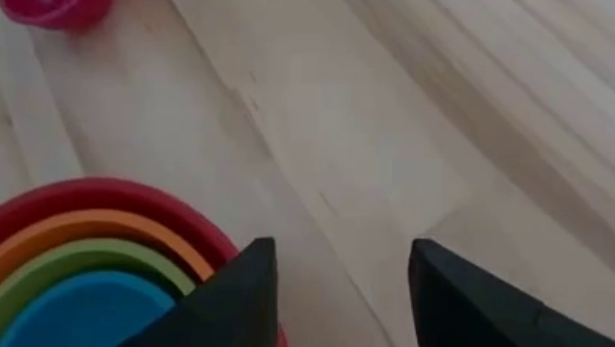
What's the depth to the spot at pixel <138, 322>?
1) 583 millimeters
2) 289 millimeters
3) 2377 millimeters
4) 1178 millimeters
2
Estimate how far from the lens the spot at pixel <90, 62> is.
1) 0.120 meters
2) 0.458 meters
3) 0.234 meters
2
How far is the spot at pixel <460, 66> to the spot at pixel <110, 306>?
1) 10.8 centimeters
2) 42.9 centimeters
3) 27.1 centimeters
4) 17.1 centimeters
3
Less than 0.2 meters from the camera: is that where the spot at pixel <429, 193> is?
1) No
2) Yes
1
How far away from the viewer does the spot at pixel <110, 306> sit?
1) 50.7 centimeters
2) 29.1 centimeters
2
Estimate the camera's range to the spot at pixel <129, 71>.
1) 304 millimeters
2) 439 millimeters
2
